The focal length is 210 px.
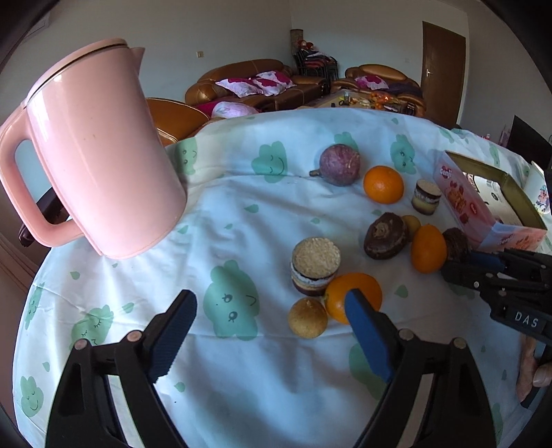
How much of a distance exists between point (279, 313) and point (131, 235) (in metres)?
0.164

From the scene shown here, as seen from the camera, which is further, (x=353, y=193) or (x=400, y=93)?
(x=400, y=93)

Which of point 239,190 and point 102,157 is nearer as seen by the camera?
point 102,157

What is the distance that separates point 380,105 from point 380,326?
6.987ft

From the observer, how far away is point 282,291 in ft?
0.505

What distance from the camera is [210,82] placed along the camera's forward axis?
1.879 m

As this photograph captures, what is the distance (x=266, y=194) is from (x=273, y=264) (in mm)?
88

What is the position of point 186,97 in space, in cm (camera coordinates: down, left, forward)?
(-161.8, 97.8, 194.3)

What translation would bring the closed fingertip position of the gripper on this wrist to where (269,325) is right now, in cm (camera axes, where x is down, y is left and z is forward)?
(2.7, 0.0, 0.6)

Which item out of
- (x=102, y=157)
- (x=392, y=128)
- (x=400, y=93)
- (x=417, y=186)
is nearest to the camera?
(x=102, y=157)

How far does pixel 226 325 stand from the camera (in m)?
0.139

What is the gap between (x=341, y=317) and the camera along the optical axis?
0.396 ft

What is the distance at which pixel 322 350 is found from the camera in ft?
0.402

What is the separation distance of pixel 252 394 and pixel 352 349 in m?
0.072

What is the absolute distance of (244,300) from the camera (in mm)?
150

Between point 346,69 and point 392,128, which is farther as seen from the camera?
point 346,69

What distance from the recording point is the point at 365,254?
0.169 metres

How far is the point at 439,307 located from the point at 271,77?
305.7 cm

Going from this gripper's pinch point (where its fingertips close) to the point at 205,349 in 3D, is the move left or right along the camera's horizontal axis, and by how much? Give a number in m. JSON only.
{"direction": "left", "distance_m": 0.045}

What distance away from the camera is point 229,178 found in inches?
9.72

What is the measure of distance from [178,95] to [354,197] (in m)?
2.556

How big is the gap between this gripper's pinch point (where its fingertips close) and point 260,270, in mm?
38

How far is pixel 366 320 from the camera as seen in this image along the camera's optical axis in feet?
0.264

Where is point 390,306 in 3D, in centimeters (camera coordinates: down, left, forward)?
(5.4, -9.2, 13.5)

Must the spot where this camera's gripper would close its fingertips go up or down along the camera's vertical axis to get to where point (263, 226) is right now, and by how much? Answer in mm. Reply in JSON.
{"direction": "up", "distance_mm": 43}

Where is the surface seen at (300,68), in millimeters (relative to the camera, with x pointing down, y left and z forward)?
(-3133, -578, 2990)

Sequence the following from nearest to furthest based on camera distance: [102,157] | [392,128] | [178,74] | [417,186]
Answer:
[102,157]
[417,186]
[392,128]
[178,74]
